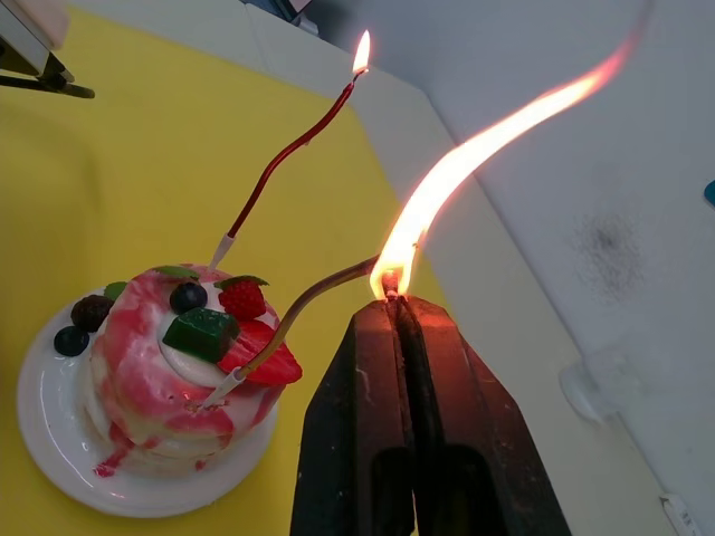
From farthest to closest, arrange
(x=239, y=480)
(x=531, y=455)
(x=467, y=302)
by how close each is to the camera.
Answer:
(x=467, y=302) > (x=239, y=480) > (x=531, y=455)

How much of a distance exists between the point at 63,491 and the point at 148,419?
0.067 metres

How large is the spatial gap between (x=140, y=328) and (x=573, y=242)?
2.069 ft

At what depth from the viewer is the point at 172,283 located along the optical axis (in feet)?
0.604

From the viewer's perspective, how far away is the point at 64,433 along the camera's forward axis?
18.4 cm

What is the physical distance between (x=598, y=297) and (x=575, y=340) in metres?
0.069

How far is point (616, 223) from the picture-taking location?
0.608 m

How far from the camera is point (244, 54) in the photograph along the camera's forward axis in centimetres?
51.9

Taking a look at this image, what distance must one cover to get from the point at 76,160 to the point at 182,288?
0.577 ft

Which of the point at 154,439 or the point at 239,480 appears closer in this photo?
the point at 154,439

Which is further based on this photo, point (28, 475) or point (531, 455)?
point (28, 475)

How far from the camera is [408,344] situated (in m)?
0.078

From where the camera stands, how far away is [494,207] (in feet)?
2.468

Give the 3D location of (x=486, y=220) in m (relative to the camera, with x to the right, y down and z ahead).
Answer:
(0.200, -0.074, 0.690)

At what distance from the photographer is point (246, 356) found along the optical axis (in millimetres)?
173

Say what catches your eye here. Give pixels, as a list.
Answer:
- thin wavy tan candle (292, 310)
- thin wavy dark red candle (276, 160)

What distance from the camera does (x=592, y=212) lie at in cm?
63.1

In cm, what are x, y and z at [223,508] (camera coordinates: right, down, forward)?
(-6.9, 12.2, 21.9)
